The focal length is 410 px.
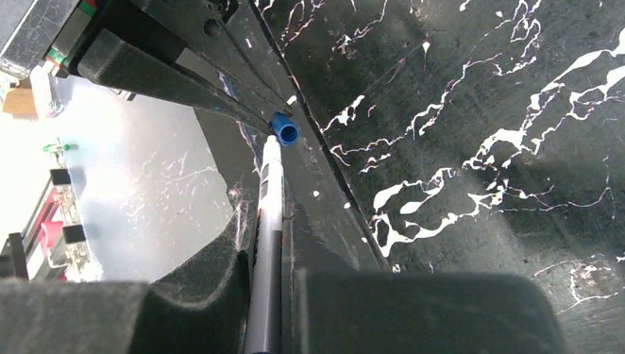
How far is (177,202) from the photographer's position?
1.472ft

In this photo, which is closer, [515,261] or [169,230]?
[515,261]

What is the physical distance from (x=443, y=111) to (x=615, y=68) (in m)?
0.082

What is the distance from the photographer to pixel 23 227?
0.822 m

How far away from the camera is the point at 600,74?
193mm

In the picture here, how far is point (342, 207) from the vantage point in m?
0.302

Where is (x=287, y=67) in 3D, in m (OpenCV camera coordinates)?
(-0.020, -0.088, 0.325)

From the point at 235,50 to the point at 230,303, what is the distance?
17.0 centimetres

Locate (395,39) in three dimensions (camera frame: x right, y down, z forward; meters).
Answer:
(0.053, -0.088, 0.261)

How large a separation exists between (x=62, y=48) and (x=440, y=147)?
0.658 ft

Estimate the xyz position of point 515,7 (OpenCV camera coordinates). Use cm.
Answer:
(10.6, -8.9, 21.4)

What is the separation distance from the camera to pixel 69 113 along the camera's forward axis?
2.191ft

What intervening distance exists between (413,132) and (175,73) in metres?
0.146

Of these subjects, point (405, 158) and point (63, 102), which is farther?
point (63, 102)

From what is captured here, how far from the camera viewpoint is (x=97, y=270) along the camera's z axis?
2.063ft

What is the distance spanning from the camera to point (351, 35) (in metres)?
0.282

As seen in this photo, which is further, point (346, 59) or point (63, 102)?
point (63, 102)

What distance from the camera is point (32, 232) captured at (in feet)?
2.583

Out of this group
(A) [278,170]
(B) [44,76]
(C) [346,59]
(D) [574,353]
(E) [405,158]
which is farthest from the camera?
(B) [44,76]

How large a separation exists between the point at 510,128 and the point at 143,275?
0.463 meters

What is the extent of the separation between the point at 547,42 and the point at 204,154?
0.305m

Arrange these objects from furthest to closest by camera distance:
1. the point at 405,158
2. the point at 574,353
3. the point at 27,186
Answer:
the point at 27,186
the point at 405,158
the point at 574,353

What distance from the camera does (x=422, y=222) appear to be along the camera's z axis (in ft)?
0.844
